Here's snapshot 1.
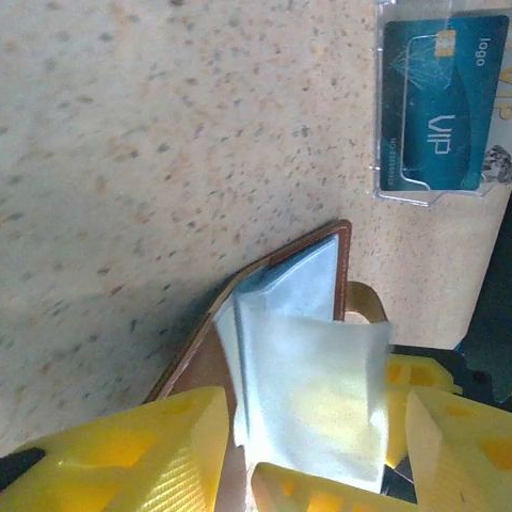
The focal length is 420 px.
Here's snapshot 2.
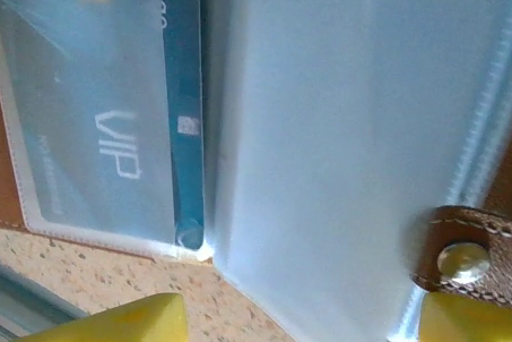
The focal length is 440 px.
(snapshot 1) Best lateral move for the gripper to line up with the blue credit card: right.
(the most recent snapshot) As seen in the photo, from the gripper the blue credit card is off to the left.
